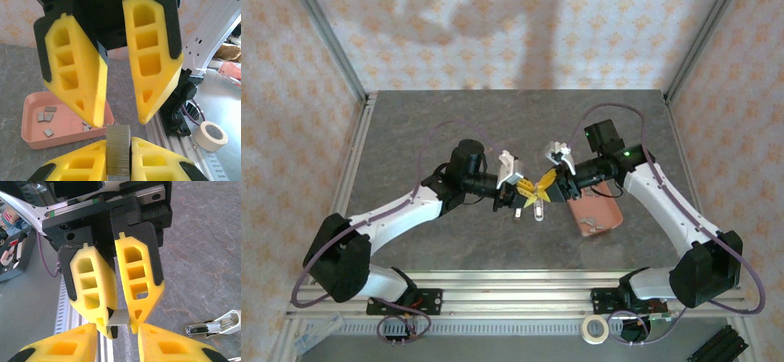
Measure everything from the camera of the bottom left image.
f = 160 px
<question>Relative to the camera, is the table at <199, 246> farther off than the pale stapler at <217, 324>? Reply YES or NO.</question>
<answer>YES.</answer>
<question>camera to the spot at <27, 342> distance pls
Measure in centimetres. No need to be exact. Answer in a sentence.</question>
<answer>The spot at <27, 342> is at a depth of 45 centimetres.</answer>
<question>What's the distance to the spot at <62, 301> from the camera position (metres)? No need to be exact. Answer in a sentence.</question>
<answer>The spot at <62, 301> appears at a camera distance of 0.48 metres.</answer>
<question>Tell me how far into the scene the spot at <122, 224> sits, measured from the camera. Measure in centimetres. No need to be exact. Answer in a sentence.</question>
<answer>Seen from the camera, the spot at <122, 224> lies at a depth of 10 centimetres.</answer>
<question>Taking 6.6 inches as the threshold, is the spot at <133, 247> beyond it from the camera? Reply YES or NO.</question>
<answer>NO.</answer>
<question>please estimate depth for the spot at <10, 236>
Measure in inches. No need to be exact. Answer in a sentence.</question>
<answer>From the lens, the spot at <10, 236> is about 33 inches away.</answer>
